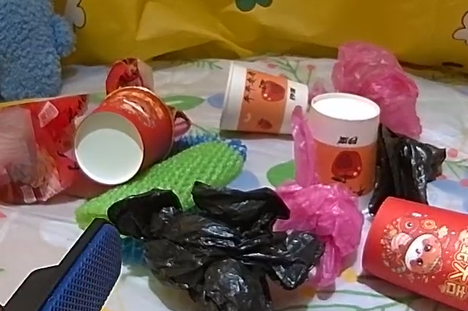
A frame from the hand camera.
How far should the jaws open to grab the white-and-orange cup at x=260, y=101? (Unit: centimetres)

Maybe 6.8 centimetres.

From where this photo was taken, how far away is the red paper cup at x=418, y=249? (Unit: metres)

0.239 metres, roughly.

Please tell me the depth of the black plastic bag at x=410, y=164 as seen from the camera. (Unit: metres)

The camera is 0.338 metres from the black plastic bag at x=410, y=164.

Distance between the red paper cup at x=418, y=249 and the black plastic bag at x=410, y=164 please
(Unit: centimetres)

10.8 centimetres

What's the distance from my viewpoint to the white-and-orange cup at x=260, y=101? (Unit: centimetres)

Looks like 42.2 centimetres.

